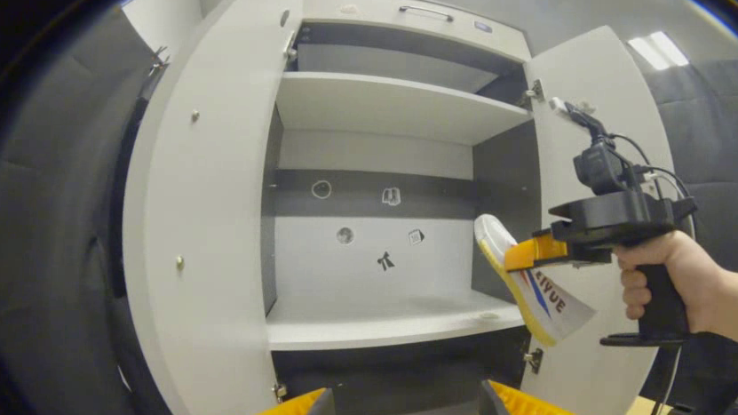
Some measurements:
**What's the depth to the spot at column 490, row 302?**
54.5 centimeters

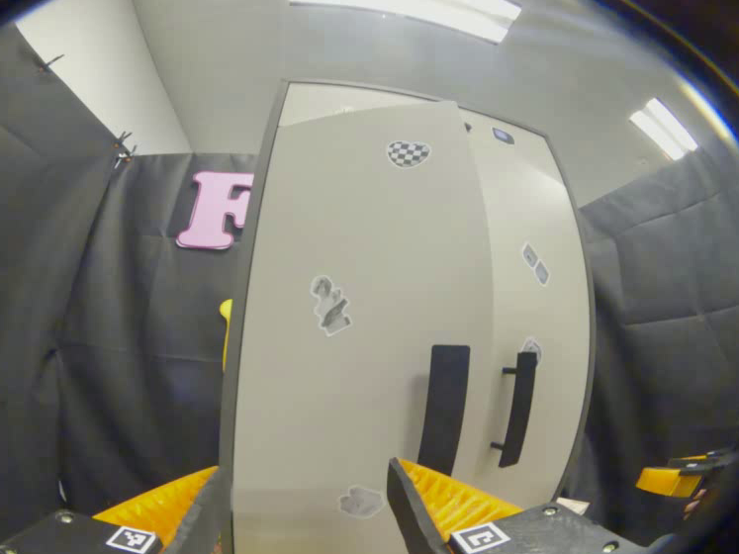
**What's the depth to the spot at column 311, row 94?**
47.0 centimeters

